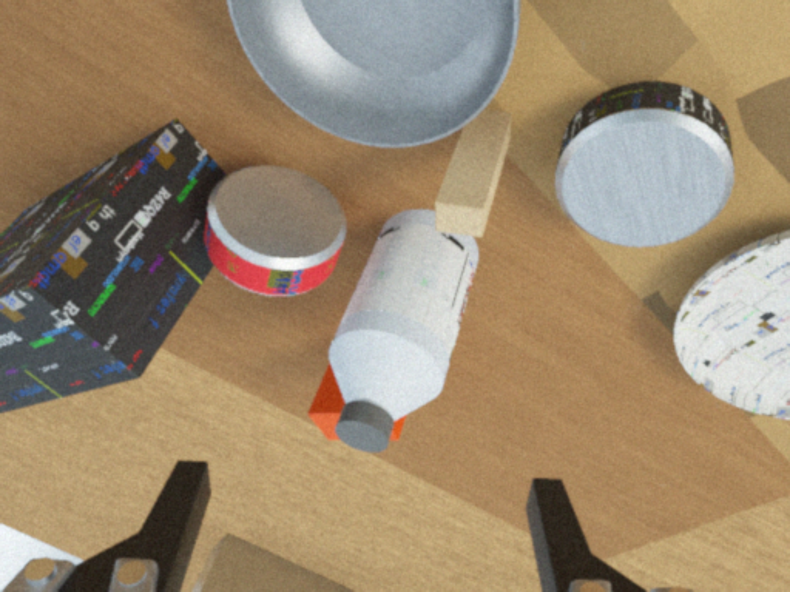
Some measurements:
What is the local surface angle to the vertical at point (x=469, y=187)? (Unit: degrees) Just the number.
0
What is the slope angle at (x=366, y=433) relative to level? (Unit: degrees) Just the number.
1
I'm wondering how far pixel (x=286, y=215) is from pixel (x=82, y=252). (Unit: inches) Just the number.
4.5
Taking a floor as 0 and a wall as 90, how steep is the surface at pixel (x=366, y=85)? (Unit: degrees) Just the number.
41
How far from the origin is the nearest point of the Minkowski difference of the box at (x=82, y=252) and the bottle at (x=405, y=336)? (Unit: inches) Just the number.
3.7
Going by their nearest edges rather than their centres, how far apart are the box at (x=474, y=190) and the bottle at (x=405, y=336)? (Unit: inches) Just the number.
2.5
